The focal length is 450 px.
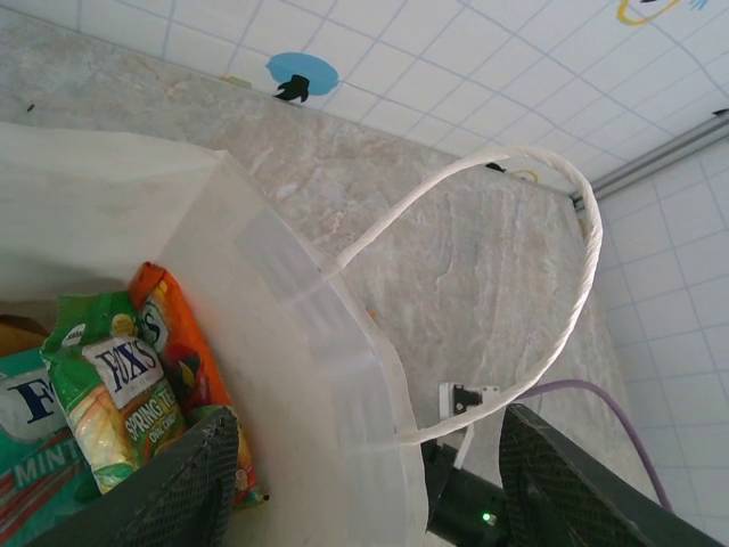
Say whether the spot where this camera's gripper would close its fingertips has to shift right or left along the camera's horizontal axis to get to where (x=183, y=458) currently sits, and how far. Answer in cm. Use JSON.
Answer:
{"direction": "left", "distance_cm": 3.0}

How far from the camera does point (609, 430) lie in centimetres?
68.2

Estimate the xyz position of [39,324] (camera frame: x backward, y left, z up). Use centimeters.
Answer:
(-28.1, 20.6, -3.1)

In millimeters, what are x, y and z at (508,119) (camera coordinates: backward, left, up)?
(-667, -218, 235)

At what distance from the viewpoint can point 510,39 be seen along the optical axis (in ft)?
1.727

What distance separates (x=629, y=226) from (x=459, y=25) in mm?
550

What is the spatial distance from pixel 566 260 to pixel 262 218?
0.714m

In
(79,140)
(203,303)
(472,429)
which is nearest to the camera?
(79,140)

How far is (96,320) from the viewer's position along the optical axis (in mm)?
224

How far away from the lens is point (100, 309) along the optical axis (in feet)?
0.760

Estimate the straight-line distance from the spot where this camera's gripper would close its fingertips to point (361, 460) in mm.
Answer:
112

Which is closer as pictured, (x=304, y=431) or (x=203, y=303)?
(x=304, y=431)

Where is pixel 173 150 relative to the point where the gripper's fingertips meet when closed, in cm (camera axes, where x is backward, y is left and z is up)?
(-6.5, 7.0, 7.8)

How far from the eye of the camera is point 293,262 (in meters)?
0.192

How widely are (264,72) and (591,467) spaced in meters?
0.563

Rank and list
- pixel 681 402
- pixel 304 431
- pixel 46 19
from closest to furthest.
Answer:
pixel 304 431, pixel 46 19, pixel 681 402

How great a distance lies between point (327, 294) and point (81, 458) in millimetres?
154

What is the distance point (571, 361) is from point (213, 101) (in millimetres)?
618

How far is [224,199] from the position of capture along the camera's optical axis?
0.189 m

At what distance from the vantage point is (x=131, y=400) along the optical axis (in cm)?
22.0

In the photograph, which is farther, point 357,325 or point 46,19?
point 46,19

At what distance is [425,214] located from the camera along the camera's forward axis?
2.029 ft

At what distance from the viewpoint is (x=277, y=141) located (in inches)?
20.54

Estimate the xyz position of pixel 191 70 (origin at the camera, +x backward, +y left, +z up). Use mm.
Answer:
(-508, 196, 235)

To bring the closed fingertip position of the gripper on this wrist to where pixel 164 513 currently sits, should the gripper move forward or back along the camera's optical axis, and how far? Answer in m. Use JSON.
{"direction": "back", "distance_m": 0.033}

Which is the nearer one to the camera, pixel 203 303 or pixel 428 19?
pixel 203 303
